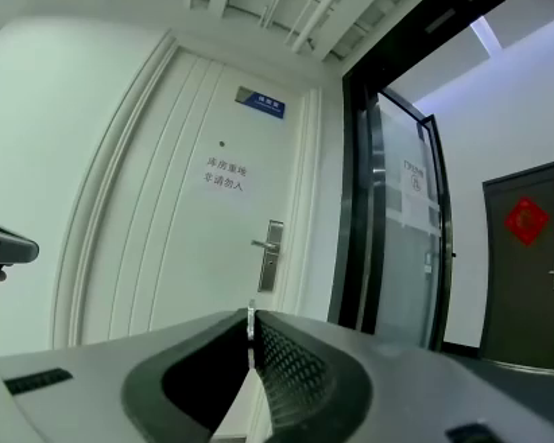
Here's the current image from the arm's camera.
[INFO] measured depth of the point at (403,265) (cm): 103.6
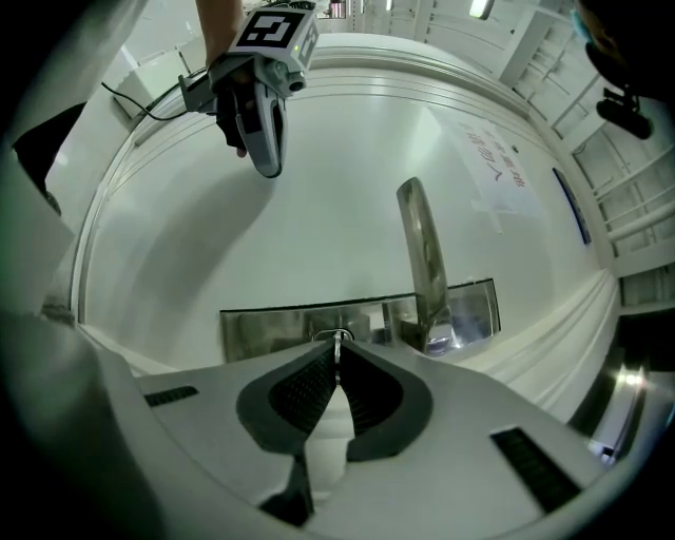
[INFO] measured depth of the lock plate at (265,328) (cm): 15.1
